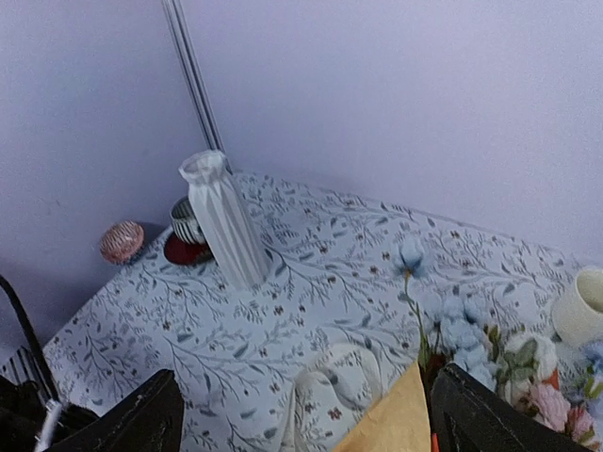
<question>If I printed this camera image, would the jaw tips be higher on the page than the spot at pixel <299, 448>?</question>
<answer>Yes</answer>
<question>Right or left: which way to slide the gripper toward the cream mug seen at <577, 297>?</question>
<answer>Right</answer>
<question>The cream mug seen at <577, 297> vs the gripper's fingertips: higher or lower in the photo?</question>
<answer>Higher</answer>
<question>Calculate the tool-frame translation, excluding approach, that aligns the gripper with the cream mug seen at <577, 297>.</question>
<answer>Right: 377 millimeters and down: 141 millimeters</answer>
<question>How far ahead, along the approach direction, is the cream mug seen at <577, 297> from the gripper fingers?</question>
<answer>185 millimeters</answer>
